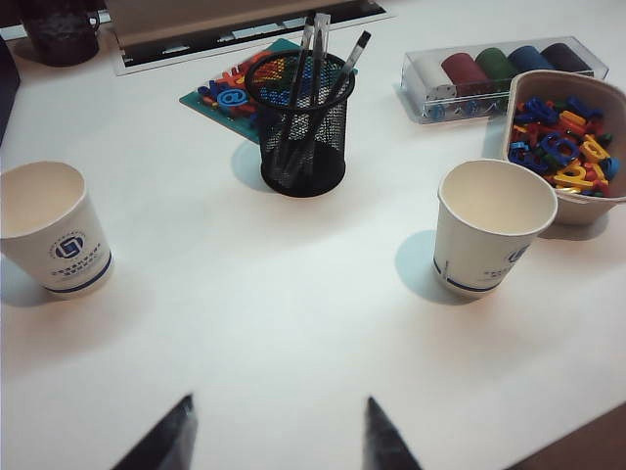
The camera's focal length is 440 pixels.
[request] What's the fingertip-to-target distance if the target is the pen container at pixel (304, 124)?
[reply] About 28.5 cm straight-line.
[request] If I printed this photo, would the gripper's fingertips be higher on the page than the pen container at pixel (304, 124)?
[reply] No.
